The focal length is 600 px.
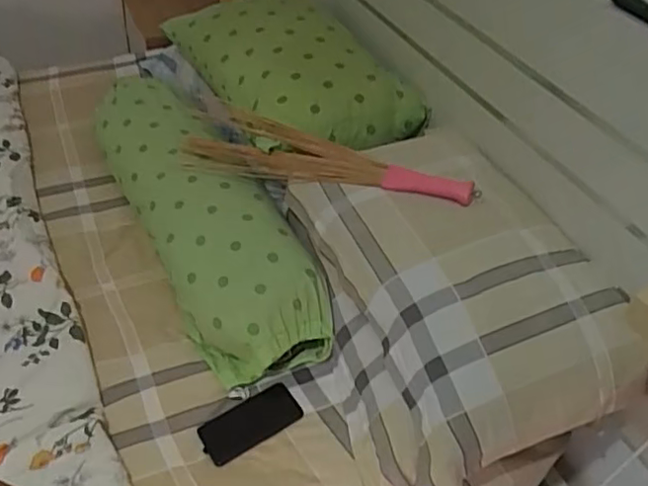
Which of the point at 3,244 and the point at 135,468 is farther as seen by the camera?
the point at 3,244

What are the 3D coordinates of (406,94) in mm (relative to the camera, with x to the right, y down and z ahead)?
(175, -316, 1279)

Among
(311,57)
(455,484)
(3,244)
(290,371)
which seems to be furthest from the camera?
(311,57)

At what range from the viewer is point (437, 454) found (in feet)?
2.807

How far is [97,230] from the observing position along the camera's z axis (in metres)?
1.317

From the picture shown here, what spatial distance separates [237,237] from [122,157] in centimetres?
42.8

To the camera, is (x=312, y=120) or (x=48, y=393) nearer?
(x=48, y=393)

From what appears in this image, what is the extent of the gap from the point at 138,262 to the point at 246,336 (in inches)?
14.23

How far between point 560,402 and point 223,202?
2.287 feet

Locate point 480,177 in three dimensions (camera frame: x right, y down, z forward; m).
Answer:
(0.277, -0.116, 1.068)

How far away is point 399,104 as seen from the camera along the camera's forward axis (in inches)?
50.32

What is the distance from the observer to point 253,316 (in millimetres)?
1028

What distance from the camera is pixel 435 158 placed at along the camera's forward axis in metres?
1.097

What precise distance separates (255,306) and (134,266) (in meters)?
0.352

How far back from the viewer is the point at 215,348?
1.067 meters

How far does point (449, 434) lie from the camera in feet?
2.798

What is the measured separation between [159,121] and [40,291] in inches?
18.50

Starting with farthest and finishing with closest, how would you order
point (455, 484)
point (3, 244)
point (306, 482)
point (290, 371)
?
point (3, 244) → point (290, 371) → point (306, 482) → point (455, 484)

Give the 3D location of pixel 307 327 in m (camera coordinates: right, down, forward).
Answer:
(-0.028, 0.146, 1.040)

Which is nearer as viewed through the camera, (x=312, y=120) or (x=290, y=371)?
(x=290, y=371)

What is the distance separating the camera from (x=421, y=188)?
3.512 feet

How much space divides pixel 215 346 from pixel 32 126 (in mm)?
892

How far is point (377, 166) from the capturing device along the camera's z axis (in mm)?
1090
